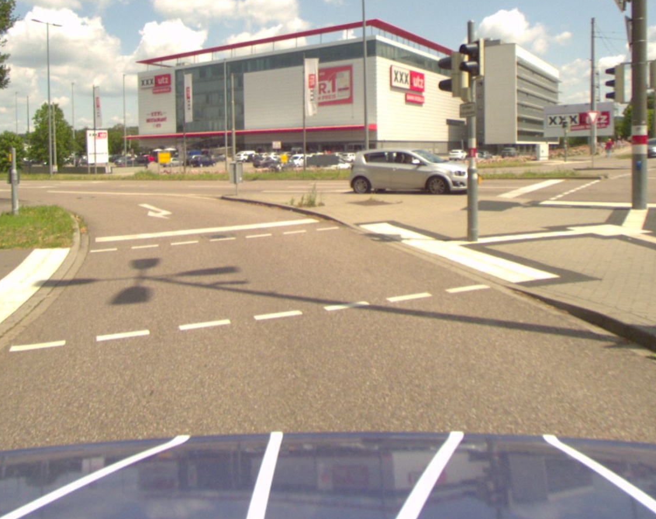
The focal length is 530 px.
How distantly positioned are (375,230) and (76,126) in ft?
235

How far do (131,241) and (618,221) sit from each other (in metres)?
10.1

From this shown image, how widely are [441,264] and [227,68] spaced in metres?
57.6

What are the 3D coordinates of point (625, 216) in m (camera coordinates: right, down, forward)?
(6.45, -1.04, 12.42)

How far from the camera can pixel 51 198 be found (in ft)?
74.5

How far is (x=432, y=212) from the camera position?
13255 millimetres

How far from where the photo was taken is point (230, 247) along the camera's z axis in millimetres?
9758

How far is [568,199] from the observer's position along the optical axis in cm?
1551

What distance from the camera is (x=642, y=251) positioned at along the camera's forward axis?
855 cm

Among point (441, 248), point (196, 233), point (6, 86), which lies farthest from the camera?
point (6, 86)

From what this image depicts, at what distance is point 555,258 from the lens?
830 centimetres

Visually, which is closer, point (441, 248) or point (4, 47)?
point (441, 248)

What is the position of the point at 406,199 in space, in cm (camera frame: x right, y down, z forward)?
(237, -198, 1721)

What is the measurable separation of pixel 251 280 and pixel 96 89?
213ft

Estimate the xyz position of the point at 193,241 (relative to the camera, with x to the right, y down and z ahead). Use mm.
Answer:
(-2762, -374, 10535)

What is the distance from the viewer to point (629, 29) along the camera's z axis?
36.5 feet

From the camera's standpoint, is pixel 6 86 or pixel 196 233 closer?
pixel 196 233

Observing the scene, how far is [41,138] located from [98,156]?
12.5m

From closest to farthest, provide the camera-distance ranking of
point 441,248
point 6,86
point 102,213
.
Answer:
point 441,248, point 102,213, point 6,86

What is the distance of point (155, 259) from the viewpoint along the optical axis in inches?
352

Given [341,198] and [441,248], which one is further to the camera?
[341,198]

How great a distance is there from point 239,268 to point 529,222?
6.78 metres

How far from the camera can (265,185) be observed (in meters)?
24.4
